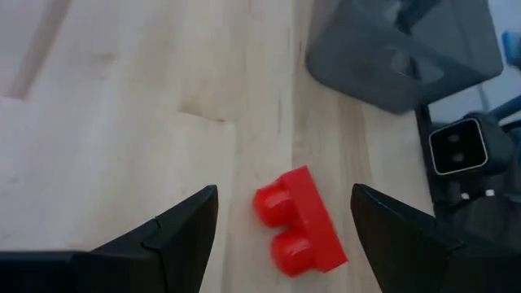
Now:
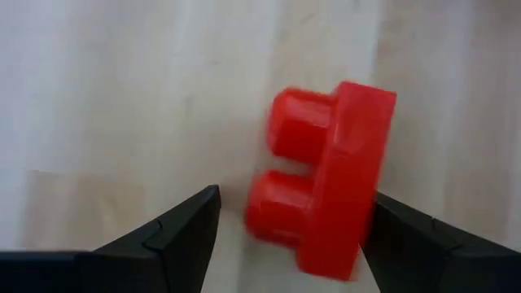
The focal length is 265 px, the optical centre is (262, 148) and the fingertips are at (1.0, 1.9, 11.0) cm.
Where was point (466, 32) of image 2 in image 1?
[337, 145]
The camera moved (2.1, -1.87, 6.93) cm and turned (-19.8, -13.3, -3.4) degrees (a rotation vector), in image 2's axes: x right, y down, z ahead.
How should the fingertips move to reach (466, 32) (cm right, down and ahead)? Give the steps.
Match in image 1: (337, 145)
Lens distortion: too large to triangulate
Depth ≈ 12.1 cm
Right of the camera = (x − centre x) × depth ÷ focal length = (466 − 262) × 12.1 ÷ 265 = 9.3 cm
Down from the camera = (y − centre y) × depth ÷ focal length = (32 − 148) × 12.1 ÷ 265 = -5.3 cm
From the fingertips = (right, down, depth) − fingertips = (9.3, -5.3, 12.1) − (1.0, 1.9, 11.0) = (8.3, -7.2, 1.1) cm
Would closing now pinch that exact spot? no
